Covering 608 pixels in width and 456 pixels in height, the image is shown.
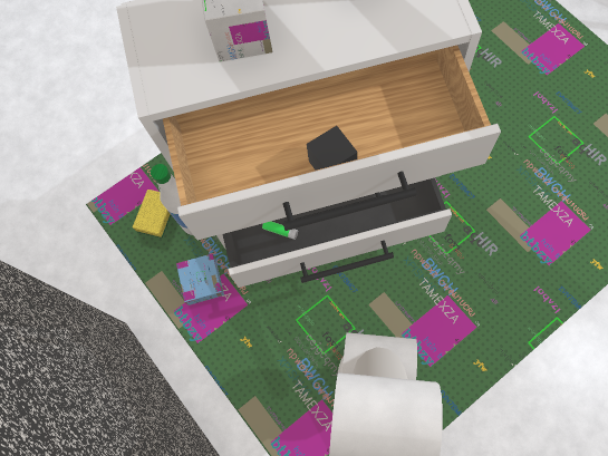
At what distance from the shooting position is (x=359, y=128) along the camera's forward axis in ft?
2.487

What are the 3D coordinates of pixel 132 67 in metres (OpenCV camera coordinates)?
(-0.210, -0.196, 0.703)

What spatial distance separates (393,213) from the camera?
1026 millimetres

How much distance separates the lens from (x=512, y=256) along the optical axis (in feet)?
3.589

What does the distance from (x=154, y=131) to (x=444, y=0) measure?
40.3cm

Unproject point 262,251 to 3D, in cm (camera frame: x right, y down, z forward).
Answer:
(-7.6, 4.5, 101.9)

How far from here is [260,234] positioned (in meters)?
1.032

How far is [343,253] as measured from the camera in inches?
38.30

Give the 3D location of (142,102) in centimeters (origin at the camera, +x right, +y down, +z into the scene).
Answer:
(-19.4, -15.1, 68.3)

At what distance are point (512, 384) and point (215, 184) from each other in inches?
51.62

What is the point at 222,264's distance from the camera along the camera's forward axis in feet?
3.732

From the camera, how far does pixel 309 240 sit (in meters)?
1.020

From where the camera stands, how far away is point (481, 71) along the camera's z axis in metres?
1.259

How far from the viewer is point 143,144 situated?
2.063m
